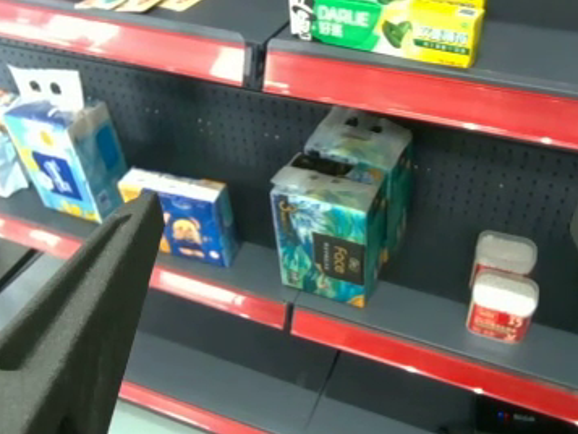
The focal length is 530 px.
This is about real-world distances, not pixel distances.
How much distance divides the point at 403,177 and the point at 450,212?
0.12 meters

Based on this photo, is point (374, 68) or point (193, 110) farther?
point (193, 110)

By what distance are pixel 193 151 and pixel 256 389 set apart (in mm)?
468

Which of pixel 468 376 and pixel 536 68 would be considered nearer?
pixel 536 68

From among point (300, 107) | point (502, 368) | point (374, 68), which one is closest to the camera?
point (374, 68)

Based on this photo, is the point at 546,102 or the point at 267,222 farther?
the point at 267,222

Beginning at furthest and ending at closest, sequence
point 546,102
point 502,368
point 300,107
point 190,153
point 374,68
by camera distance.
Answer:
point 190,153 > point 300,107 > point 502,368 > point 374,68 > point 546,102

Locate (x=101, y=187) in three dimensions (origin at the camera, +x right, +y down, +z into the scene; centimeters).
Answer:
(-29.3, -4.7, 86.7)

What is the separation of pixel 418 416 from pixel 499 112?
2.294ft

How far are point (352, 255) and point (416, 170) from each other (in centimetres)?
21.5

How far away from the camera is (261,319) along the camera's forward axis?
2.526 feet

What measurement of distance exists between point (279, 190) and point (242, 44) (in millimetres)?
201

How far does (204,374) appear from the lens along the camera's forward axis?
3.432 feet

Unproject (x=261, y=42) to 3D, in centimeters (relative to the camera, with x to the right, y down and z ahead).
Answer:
(-2.4, -16.6, 51.7)

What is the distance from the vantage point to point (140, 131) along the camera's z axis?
1.04 meters

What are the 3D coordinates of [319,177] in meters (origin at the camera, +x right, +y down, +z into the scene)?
(0.042, -0.050, 0.678)

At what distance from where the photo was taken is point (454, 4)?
18.35 inches

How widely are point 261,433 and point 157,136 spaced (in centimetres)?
57.9

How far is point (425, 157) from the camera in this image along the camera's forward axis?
800 millimetres

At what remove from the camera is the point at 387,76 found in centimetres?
47.6

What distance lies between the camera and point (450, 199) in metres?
0.82

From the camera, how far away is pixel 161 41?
1.826 feet

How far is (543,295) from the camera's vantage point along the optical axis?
74.9 cm
